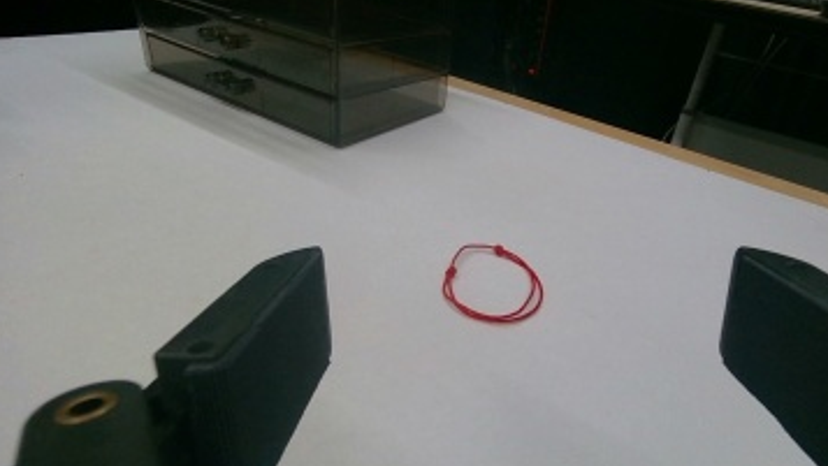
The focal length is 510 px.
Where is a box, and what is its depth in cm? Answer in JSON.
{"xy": [314, 45], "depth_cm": 33.4}
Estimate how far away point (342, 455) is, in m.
0.161
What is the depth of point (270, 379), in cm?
7.1
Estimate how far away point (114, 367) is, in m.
0.177
